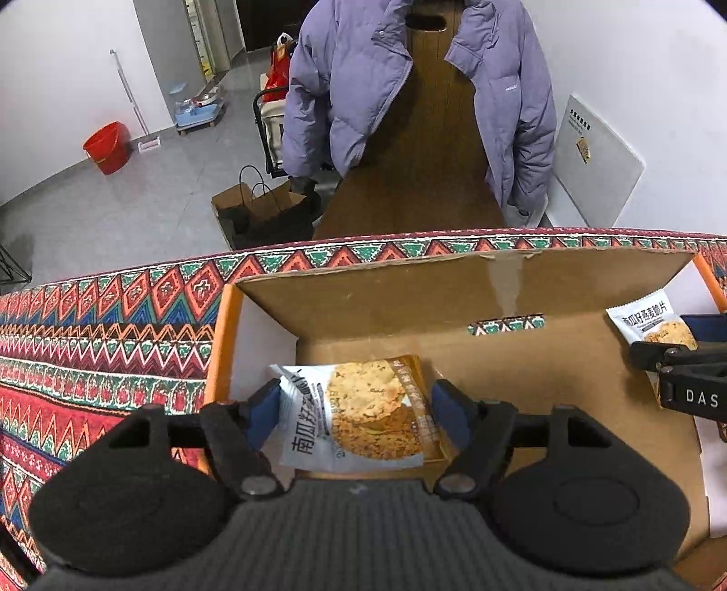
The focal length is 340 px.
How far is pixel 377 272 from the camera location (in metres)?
0.17

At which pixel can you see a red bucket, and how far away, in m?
[108, 147], 1.687 m

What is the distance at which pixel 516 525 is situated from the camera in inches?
1.73

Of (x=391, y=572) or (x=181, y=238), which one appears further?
(x=181, y=238)

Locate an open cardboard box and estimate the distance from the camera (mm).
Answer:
(400, 296), 185 mm

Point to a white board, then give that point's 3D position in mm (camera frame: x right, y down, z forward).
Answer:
(595, 168), at (740, -421, 819)

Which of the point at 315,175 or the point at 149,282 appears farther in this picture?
the point at 315,175

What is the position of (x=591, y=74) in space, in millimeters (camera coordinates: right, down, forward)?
(736, -728, 707)

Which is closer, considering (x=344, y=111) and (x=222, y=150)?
(x=344, y=111)

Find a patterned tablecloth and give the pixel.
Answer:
(91,346)

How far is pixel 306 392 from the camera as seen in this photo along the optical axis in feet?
0.47

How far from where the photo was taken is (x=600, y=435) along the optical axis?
0.221 ft

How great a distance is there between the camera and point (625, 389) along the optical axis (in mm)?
180

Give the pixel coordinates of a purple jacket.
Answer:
[346,91]

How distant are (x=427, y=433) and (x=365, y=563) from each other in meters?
0.10

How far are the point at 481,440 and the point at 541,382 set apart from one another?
0.14 meters

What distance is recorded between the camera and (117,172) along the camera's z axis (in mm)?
1821

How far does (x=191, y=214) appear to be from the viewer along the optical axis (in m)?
1.47

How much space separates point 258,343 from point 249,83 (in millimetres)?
3085

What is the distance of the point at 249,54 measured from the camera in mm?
3044

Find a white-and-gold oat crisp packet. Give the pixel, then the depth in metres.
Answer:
(364, 409), 0.139 metres

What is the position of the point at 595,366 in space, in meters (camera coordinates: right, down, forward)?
(0.164, 0.044, 0.193)

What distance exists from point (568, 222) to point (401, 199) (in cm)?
71.2
